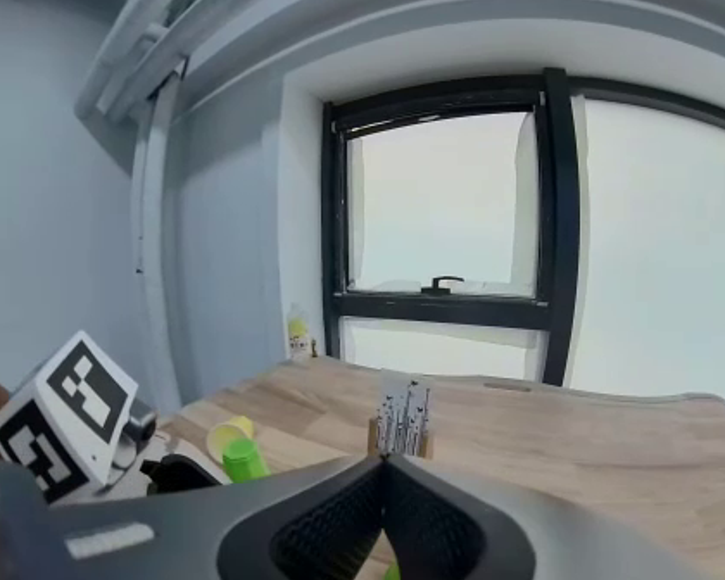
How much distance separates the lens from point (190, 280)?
1218 mm

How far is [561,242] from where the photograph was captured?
0.699 m

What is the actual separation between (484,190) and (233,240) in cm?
99.5

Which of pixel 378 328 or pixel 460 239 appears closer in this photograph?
pixel 460 239

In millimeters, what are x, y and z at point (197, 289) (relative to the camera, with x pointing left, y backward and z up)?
(814, -1192, 21)

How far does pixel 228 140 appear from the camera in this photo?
102.0 centimetres

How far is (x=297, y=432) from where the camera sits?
438mm

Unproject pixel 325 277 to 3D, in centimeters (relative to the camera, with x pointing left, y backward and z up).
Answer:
(15.9, -112.1, 5.7)

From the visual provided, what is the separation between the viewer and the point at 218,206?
3.505 ft

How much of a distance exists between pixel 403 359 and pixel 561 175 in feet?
2.988

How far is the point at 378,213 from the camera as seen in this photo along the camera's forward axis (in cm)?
111.0

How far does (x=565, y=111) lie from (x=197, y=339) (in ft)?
6.041

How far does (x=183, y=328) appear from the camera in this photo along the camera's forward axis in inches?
50.96

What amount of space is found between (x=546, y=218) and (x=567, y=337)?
0.406m

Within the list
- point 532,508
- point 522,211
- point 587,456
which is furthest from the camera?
point 522,211

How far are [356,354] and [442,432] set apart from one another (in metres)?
0.776

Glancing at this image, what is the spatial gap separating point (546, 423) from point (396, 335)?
71.1 centimetres

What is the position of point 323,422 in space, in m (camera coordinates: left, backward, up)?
(0.081, -0.473, -0.260)

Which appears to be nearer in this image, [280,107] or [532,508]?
[532,508]

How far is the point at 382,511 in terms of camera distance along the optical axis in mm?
86

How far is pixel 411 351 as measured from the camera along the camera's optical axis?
1.044 metres

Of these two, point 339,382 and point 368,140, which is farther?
point 368,140

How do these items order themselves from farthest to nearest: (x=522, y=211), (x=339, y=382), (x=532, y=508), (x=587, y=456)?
(x=522, y=211) > (x=339, y=382) > (x=587, y=456) > (x=532, y=508)
